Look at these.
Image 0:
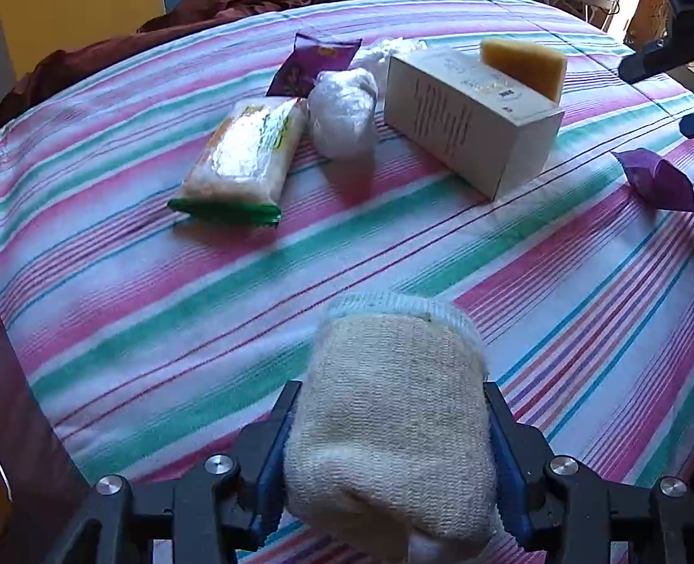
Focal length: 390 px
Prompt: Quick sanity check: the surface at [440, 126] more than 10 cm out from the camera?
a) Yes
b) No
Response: a

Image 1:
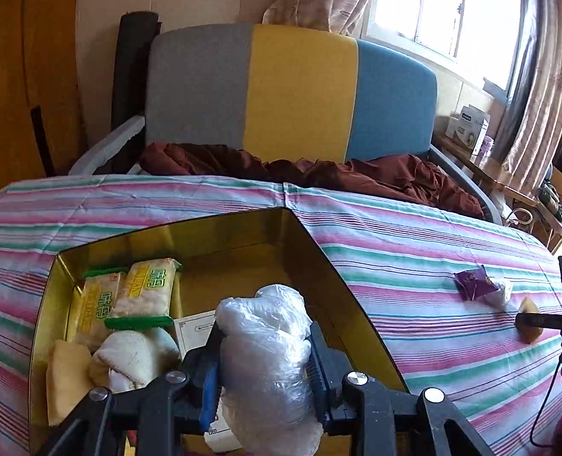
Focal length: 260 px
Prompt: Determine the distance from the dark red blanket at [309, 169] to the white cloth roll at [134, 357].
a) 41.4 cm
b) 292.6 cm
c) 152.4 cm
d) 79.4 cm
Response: a

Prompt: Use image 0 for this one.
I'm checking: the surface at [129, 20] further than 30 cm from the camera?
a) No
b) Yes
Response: b

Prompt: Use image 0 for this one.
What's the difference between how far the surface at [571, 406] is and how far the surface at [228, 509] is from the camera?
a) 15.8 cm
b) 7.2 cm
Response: b

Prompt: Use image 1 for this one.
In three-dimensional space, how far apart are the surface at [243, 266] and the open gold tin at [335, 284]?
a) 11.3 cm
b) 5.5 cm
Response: a

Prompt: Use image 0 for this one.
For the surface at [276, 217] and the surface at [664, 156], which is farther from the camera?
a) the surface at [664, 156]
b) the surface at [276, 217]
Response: a

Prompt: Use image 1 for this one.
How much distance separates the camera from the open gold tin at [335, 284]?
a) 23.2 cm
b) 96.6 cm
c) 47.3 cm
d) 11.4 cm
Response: a

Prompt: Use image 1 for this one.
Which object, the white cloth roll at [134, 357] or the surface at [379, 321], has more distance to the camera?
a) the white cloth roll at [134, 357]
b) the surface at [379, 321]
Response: b

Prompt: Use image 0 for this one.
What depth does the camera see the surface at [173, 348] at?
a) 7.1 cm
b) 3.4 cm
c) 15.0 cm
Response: c

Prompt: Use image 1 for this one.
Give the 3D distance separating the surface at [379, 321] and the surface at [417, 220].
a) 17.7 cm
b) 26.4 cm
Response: b

